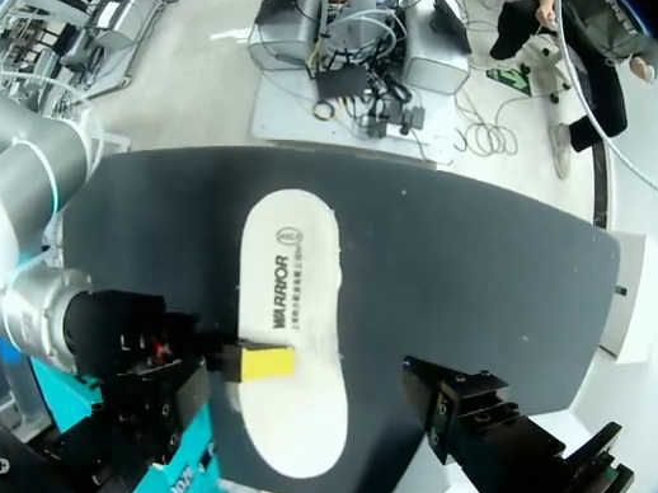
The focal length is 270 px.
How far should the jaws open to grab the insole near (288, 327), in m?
Something like 0.070m.
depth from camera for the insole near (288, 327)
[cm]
Looks like 18.4cm.
